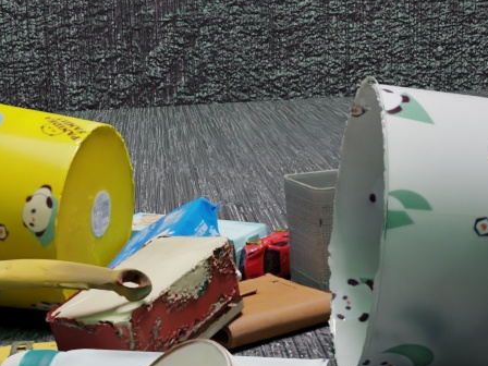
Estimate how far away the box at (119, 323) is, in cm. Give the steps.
Edges: (60, 350), (223, 237)
True size: about 16.1 cm
Size in pixels = sqrt((223 - 60)^2 + (350 - 237)^2) = 198 px
Focal length: about 1000 px
Distance from the camera = focal length * true size / size in pixels = 1000 * 16.1 / 198 = 81.3 cm
